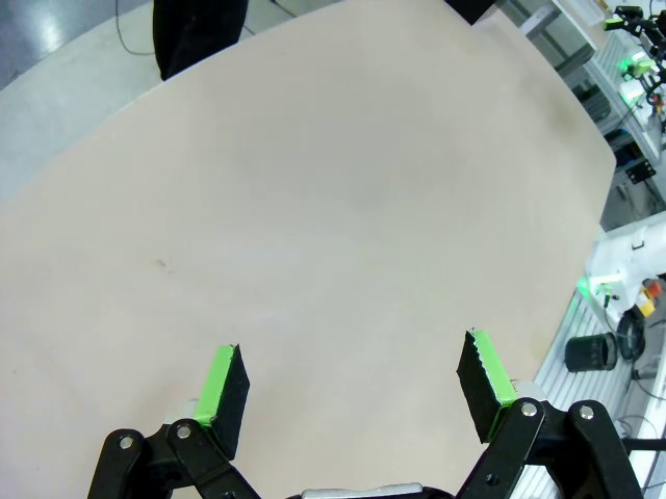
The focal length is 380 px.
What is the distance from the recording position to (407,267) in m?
0.436

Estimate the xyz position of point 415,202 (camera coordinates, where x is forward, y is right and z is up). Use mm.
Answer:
(464, 104, 67)

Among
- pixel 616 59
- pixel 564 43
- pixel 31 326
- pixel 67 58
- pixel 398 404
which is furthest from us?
pixel 564 43

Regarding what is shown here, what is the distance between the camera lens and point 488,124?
0.561 m

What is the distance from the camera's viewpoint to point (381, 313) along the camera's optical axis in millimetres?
409

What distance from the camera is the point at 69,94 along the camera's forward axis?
3.877ft

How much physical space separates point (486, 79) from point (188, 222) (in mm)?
567

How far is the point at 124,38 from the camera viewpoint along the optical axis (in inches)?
51.94

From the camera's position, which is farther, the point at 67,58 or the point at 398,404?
the point at 67,58

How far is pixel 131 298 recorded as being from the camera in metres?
0.327

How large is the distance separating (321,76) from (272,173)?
0.170m

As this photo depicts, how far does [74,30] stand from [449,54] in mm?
1728

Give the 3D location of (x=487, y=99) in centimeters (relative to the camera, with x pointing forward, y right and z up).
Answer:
(58.2, 27.0, 27.2)

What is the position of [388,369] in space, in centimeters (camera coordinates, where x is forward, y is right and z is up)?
(39.5, 6.1, -12.5)

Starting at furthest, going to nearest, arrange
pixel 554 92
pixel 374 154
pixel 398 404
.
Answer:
pixel 554 92 > pixel 374 154 > pixel 398 404

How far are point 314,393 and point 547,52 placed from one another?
2.976 meters

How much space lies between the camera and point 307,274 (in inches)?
15.48

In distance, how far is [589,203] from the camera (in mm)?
620

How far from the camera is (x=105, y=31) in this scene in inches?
51.08

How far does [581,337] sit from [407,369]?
0.566 meters

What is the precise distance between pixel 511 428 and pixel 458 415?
0.375 metres

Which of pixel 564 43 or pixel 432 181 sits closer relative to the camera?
pixel 432 181

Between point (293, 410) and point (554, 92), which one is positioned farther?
point (554, 92)
